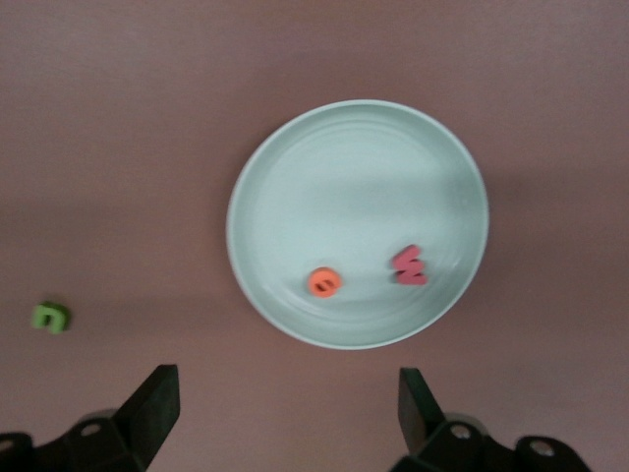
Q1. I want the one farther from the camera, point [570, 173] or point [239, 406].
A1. point [239, 406]

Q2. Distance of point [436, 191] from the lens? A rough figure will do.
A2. 0.30 metres

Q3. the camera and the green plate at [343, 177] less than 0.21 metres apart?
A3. no

